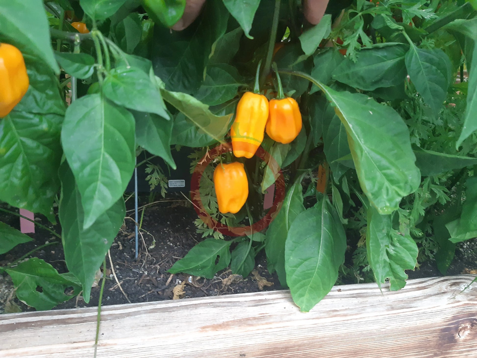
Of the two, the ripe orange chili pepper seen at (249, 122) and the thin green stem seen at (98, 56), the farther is the ripe orange chili pepper.
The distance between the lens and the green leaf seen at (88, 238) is 29.0 centimeters.
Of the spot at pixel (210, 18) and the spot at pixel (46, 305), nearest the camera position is the spot at pixel (210, 18).
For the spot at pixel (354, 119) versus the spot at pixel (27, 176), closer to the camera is the spot at pixel (27, 176).
